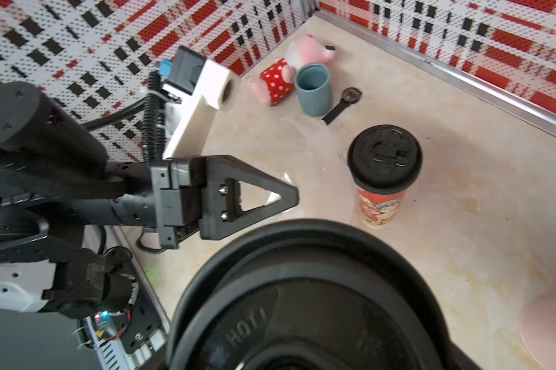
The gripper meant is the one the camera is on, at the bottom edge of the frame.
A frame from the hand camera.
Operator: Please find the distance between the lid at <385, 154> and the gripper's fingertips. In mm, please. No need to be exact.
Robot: ~253 mm
